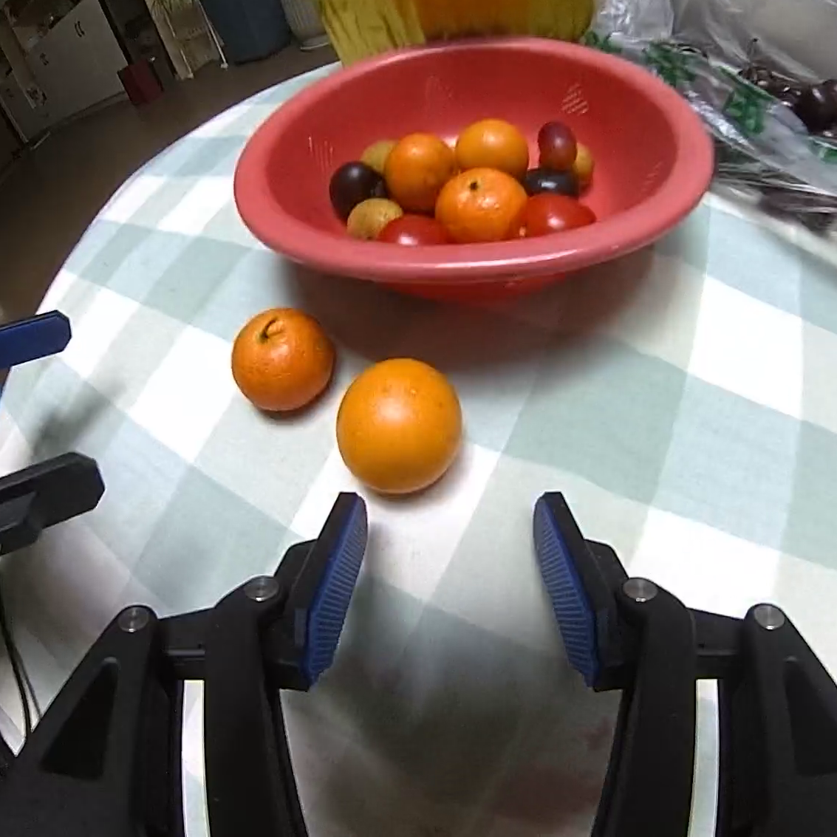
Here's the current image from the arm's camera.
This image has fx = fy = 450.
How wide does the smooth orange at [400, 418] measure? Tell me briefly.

0.036m, roughly.

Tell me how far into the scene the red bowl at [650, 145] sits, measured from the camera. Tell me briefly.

Maybe 0.162m.

